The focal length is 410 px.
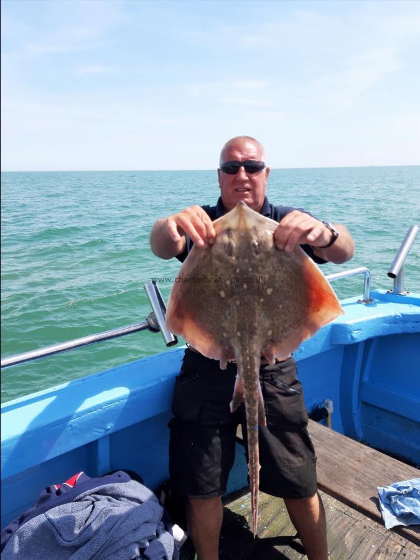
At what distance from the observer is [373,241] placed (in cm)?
1920

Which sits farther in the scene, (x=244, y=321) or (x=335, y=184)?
(x=335, y=184)

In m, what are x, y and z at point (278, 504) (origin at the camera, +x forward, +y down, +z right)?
(3.28, 1.80, 0.55)

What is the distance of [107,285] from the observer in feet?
43.8

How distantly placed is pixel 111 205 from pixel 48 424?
31351mm

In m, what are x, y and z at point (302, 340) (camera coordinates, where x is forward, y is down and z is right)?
(2.03, 0.30, 0.46)

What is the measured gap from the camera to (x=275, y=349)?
6.73ft

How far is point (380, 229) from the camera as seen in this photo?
2167 cm

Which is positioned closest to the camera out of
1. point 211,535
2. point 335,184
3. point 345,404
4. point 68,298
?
point 211,535

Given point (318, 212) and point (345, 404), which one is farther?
point (318, 212)

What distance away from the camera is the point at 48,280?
13.2m

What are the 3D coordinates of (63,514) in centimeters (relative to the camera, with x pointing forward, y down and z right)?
(221, 127, -79)

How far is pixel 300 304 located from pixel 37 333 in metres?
9.72

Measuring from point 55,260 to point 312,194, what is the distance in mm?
31767

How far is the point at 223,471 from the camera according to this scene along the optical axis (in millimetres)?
2646

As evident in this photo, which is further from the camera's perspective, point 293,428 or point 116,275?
point 116,275

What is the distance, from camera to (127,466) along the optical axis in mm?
3080

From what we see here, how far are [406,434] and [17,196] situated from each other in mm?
40623

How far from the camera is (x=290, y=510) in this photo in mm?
2674

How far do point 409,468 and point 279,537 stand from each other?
1.06 meters

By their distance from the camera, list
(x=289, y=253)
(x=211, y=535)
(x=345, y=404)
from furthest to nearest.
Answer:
(x=345, y=404)
(x=211, y=535)
(x=289, y=253)

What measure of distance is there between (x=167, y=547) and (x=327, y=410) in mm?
2306

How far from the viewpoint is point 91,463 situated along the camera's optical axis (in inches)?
111
